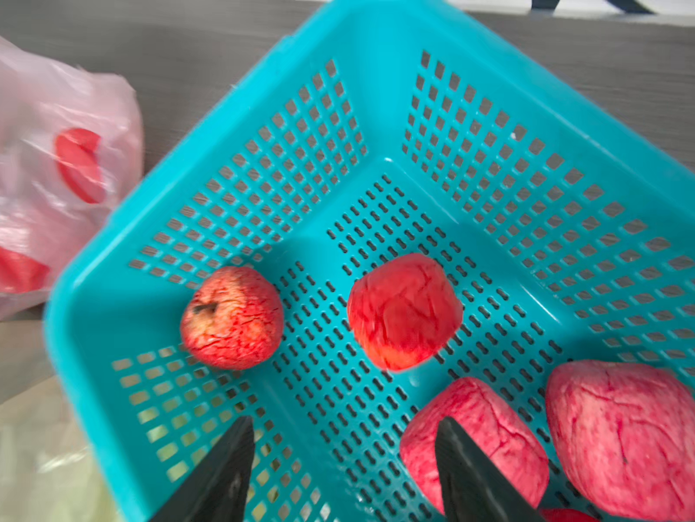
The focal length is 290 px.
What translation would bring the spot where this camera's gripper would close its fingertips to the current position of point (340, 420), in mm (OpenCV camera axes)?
(-7, 57, 117)

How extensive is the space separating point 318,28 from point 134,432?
0.697 ft

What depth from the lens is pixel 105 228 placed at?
0.158 metres

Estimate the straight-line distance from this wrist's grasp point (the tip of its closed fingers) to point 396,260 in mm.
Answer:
98

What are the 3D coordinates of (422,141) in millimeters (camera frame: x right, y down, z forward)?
(51, -77, 200)

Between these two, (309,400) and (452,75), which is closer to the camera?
(452,75)

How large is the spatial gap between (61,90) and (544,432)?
37.9 cm

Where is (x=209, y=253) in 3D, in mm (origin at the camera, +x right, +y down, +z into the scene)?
(-94, -5, 201)

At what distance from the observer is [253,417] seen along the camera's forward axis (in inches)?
7.95

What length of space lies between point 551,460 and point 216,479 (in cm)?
21.0

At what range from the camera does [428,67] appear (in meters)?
0.161

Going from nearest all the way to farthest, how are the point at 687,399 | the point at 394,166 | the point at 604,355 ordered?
the point at 687,399, the point at 604,355, the point at 394,166

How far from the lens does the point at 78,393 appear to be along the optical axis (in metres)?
0.144

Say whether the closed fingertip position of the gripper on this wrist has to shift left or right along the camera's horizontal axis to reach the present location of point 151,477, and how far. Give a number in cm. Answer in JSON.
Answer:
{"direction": "left", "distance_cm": 9.3}

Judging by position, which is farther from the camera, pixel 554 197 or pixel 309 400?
pixel 309 400

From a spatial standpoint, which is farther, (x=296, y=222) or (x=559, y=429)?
(x=296, y=222)

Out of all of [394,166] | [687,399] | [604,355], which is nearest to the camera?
[687,399]

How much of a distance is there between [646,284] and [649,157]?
0.060 meters

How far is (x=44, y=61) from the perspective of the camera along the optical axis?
0.618 ft

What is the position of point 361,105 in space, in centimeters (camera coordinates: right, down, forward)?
(1.0, -9.9, 19.9)

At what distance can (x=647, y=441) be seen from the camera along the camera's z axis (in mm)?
130

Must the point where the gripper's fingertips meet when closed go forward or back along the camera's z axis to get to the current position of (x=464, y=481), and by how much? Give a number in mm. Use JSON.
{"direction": "back", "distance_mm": 21}

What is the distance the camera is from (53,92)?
19.4cm

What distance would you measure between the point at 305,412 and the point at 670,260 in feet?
0.727

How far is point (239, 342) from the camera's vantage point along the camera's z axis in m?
0.185

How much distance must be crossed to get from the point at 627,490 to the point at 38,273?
1.255 ft

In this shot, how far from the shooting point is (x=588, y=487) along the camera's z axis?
0.459ft
